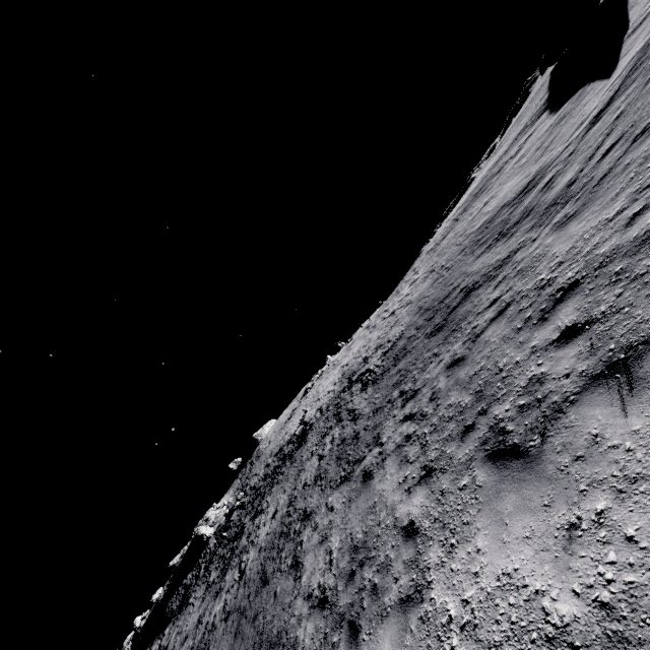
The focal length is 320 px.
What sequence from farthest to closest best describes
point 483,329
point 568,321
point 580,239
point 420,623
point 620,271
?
point 483,329 > point 580,239 > point 568,321 > point 620,271 > point 420,623

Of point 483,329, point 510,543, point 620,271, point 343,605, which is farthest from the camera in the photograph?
point 483,329

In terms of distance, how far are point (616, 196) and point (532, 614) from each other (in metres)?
6.46

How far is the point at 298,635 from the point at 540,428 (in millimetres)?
7554

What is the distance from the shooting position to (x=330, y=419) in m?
20.2

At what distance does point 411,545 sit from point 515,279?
6.35 metres

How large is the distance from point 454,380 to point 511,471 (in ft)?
12.2

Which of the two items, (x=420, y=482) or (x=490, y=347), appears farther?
(x=490, y=347)

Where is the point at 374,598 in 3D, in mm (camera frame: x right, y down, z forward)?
(844, 4691, 5570)

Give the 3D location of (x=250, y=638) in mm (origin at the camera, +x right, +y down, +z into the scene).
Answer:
(-2322, 9746, 10109)

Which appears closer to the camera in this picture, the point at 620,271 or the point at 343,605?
the point at 620,271

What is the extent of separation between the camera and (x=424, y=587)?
173 inches

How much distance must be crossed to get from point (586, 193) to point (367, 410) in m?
10.5

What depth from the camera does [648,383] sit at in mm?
3016

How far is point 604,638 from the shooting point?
7.15ft

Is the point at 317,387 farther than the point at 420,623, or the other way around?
the point at 317,387

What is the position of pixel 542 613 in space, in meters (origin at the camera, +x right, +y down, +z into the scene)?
(1.79, 2.37, 2.67)

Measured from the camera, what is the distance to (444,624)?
3625mm

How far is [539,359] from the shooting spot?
4.91 metres

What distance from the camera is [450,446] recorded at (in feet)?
19.9

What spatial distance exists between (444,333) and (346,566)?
24.2 feet

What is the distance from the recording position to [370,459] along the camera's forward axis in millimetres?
10180

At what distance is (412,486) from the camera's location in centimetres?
654
